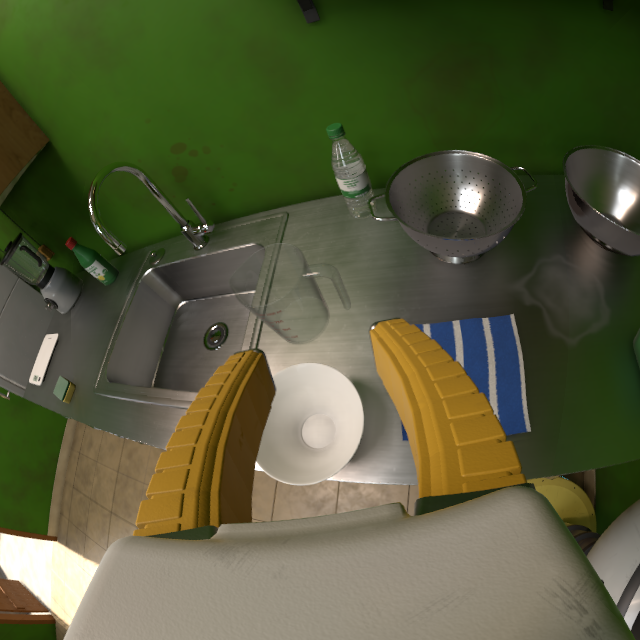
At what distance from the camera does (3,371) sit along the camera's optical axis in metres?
1.086

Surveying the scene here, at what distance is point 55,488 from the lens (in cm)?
166.2

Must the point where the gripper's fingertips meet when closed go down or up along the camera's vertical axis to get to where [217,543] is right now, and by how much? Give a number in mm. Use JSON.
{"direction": "down", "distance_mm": 17}

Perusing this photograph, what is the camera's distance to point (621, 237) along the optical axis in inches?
12.96

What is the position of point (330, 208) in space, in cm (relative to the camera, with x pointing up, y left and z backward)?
(26.3, -2.5, -71.6)

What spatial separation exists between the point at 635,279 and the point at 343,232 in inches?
24.19

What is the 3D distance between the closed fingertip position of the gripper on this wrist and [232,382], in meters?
0.053

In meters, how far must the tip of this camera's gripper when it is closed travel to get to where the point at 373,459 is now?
0.316

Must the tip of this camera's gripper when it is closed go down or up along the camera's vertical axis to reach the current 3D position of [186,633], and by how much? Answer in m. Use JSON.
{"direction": "down", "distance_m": 0.021}

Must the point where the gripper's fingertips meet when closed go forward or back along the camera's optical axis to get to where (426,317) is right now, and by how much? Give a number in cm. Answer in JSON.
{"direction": "forward", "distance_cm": 33.2}

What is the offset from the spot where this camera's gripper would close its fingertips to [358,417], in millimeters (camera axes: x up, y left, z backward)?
(-103, -49, -225)

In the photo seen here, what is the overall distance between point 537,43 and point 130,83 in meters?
0.822

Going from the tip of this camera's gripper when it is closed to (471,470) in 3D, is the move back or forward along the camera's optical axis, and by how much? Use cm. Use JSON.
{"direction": "back", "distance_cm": 10.9}

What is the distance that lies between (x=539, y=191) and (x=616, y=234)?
252 mm

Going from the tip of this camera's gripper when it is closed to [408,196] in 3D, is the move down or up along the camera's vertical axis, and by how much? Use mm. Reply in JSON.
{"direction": "up", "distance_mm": 256}

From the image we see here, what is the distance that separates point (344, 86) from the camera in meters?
0.491

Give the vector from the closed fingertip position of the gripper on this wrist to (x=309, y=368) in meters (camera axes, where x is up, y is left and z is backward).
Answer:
(-0.046, 0.015, -0.279)

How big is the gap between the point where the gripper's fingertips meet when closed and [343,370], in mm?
345

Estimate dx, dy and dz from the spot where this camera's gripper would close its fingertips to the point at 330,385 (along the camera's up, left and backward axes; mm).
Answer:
(-71, -14, -277)

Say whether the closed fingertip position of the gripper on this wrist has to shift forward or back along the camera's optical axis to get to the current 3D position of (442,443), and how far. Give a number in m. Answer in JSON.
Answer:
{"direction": "back", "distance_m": 0.098}
